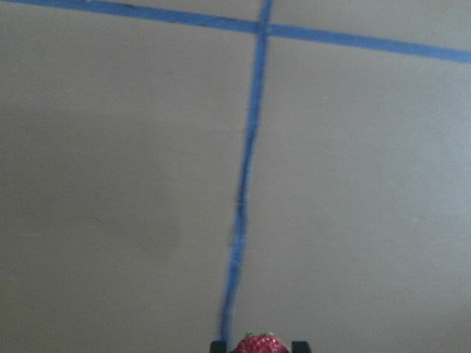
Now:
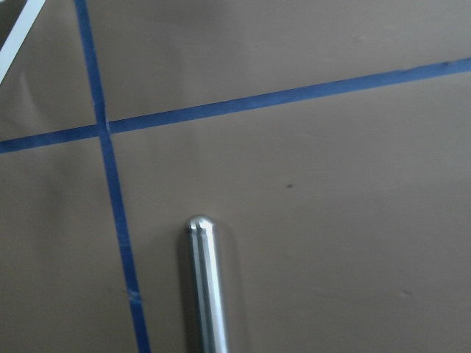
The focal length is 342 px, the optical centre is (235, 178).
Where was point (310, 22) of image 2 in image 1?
out of view
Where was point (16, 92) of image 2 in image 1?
out of view
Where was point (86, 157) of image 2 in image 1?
out of view
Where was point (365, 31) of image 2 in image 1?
out of view
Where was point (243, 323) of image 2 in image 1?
out of view
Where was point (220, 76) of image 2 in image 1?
out of view
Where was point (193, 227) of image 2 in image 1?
out of view
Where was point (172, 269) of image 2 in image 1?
out of view
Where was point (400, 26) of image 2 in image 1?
out of view
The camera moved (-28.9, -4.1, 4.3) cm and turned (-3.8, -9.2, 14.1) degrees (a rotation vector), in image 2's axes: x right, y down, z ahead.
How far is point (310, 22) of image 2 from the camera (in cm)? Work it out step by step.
Same point in image 1: out of view, so can't triangulate
Depth by eye ≈ 23.0 cm
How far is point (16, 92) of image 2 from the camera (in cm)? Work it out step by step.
Same point in image 1: out of view, so can't triangulate
Depth by eye ≈ 24.5 cm
